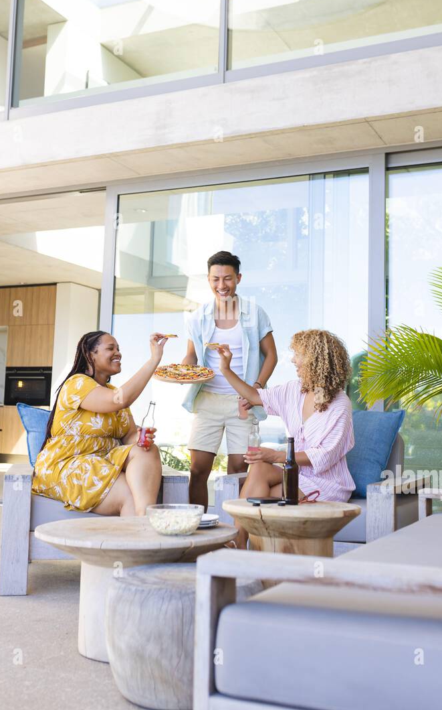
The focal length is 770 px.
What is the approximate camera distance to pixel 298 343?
3287mm

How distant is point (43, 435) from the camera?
3.58 meters

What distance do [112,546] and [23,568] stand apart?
115 cm

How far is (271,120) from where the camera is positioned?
14.7ft

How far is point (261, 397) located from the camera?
3.51 meters

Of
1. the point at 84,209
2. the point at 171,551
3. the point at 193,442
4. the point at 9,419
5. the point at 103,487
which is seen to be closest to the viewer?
the point at 171,551

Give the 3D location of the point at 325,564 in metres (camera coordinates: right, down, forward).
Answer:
(0.19, 0.37, 1.37)

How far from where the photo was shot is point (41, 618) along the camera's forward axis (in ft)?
9.05

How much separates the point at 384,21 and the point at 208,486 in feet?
9.91

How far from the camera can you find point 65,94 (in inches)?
211

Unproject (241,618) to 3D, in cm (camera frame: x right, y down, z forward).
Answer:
(4, 49, 145)

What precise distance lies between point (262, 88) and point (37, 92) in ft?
6.00

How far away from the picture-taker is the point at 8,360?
10756mm

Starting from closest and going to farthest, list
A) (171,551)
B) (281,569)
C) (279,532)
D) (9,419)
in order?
(281,569) → (171,551) → (279,532) → (9,419)

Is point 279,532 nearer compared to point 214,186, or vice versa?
point 279,532

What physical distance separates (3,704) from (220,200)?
3783 millimetres

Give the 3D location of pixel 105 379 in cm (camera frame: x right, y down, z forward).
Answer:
(-52, 11, 346)

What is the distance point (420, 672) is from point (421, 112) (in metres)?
3.50

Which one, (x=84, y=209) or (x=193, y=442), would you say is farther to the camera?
(x=84, y=209)

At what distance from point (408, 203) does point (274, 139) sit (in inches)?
35.7

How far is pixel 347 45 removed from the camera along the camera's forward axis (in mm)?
4556

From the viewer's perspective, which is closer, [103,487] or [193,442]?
[103,487]

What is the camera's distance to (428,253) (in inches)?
180
